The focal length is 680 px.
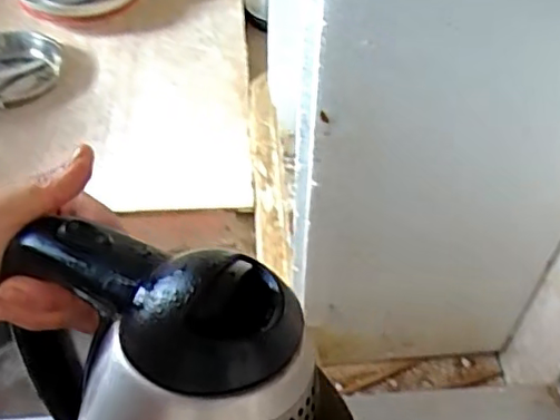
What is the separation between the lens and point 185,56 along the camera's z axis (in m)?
1.052

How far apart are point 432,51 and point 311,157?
126 mm

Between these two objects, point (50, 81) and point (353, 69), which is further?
point (50, 81)

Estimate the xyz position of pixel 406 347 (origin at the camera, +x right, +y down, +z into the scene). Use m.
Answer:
(0.138, 0.149, 0.732)

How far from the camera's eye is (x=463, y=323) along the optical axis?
27.88 inches

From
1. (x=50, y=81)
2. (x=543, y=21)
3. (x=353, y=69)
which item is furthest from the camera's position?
(x=50, y=81)

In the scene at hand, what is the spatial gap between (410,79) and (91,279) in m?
0.248

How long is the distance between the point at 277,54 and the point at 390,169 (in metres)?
0.404

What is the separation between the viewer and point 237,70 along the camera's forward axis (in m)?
1.048

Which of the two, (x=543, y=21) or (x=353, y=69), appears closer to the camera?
(x=543, y=21)

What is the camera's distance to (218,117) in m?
0.982

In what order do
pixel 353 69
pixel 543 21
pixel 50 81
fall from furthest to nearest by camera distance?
1. pixel 50 81
2. pixel 353 69
3. pixel 543 21

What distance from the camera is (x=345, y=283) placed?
63.3 cm

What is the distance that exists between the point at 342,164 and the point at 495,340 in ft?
1.124

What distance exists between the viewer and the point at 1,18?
3.490 feet

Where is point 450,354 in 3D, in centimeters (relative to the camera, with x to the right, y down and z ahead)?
(19.6, 16.6, 77.0)

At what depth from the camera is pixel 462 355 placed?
0.773m

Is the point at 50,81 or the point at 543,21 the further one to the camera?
the point at 50,81

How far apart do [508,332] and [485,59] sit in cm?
40.2

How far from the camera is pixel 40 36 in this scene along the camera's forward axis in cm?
102.6

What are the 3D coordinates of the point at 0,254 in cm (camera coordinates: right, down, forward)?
(-13.7, 2.2, 34.1)

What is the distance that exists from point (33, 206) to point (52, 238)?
0.019 m

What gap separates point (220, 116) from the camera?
3.217ft
